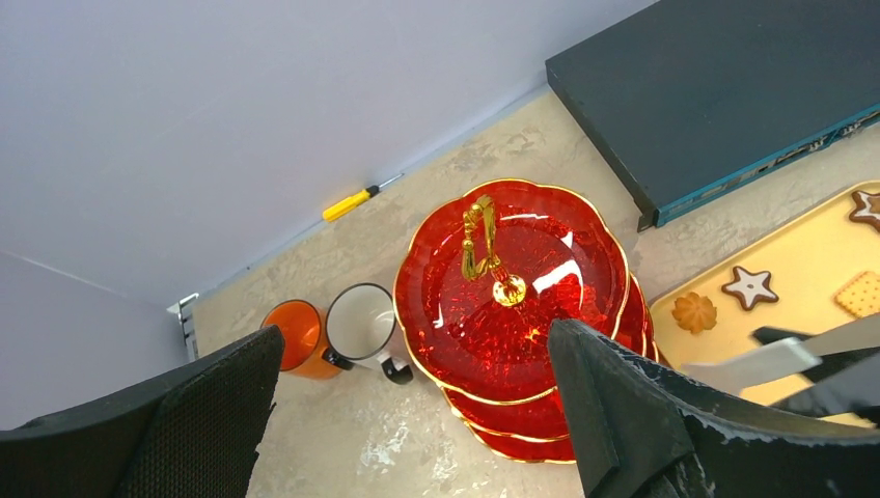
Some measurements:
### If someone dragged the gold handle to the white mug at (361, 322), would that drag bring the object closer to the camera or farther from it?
farther

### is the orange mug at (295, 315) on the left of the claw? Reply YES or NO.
YES

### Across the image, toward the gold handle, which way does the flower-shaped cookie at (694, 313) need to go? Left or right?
left

